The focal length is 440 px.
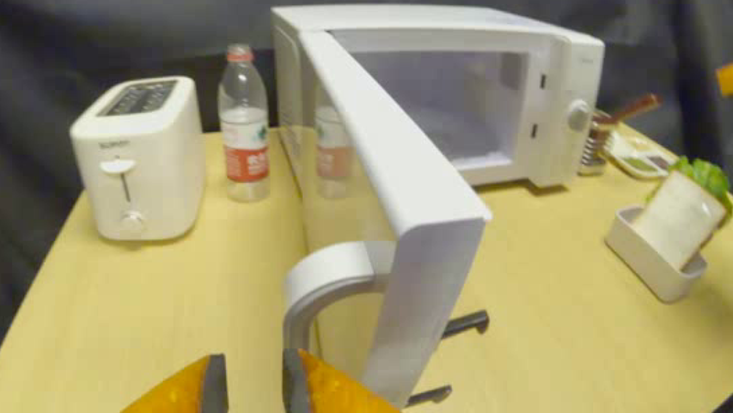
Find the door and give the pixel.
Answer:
[397,178]

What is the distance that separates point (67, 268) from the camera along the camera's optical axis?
0.421 meters

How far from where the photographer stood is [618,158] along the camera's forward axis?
784 millimetres

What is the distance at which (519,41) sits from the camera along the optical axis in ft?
1.730

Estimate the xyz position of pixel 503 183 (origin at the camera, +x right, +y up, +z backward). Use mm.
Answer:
(231, 38, -694)

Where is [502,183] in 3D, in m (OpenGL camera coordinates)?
(0.229, 0.038, -0.693)

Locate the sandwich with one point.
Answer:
(681, 201)

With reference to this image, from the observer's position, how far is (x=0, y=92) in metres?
0.593

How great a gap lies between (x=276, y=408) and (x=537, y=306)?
0.302m

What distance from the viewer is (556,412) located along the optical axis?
32.6 centimetres

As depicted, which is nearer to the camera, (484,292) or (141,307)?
(141,307)

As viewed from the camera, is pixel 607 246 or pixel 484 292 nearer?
pixel 484 292

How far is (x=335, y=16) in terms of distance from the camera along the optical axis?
0.539 metres

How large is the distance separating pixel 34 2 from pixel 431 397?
910 mm

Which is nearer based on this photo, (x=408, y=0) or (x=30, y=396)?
(x=30, y=396)

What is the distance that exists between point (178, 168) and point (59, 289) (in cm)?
21.7

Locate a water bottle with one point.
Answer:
(245,123)

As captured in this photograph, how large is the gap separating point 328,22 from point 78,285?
47.3 cm

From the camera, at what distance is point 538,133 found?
634 millimetres

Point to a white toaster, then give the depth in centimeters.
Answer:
(139, 156), 42.0 centimeters

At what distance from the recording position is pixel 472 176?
65.4 cm
